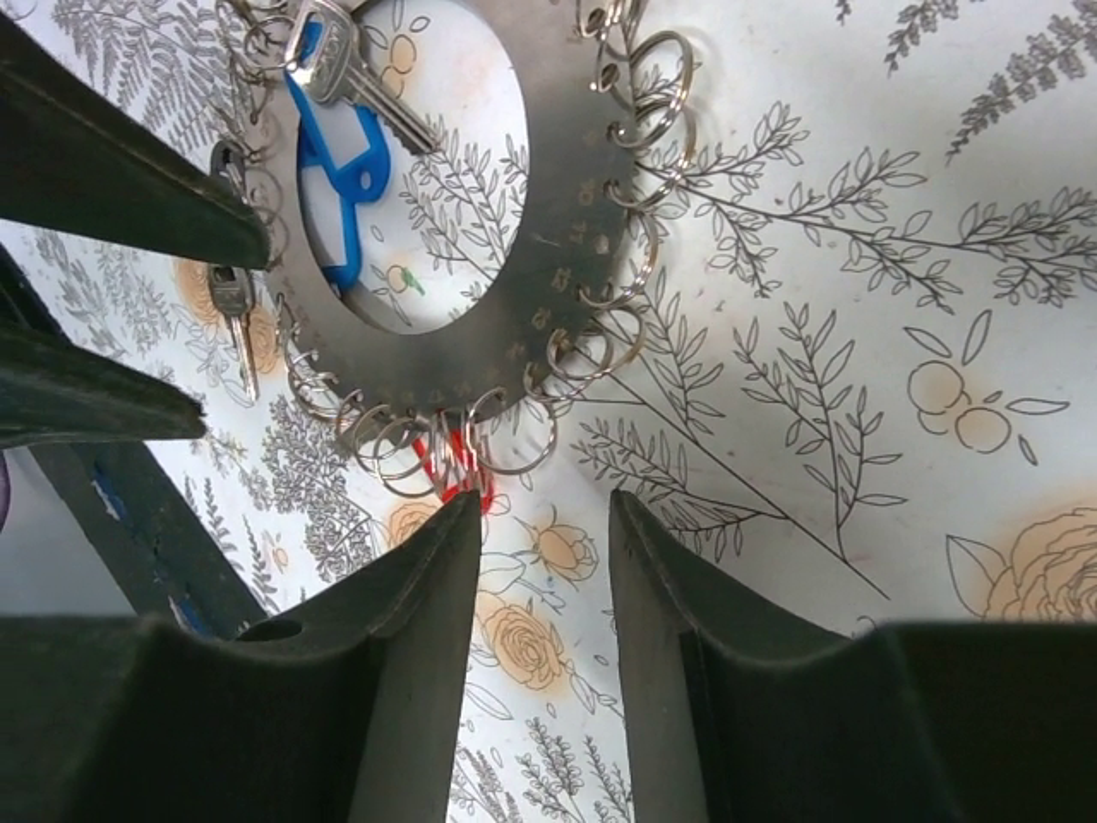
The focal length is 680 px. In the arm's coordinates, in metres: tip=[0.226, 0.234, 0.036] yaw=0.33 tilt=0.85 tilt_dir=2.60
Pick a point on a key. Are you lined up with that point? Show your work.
Key: pixel (326, 64)
Going straight down, the gripper lands at: (602, 476)
Gap right in the picture ~ -0.087 m
Gap up in the picture ~ 0.105 m
Picture right, in the arm's axes = (cos(yaw), sin(yaw)) = (cos(0.33), sin(0.33)) = (0.946, 0.324)
Picture up, in the arm's axes = (-sin(yaw), cos(yaw)) = (-0.324, 0.946)
Move = gap right * picture right + gap up * picture up = -0.087 * (0.946, 0.324) + 0.105 * (-0.324, 0.946) = (-0.116, 0.071) m
Target = tip + move = (0.226, 0.234) + (-0.116, 0.071) = (0.110, 0.305) m
Length of the move = sqrt((-0.116)**2 + 0.071**2) = 0.136 m
Lined up (within 0.02 m)? 0.136 >= 0.02, so no
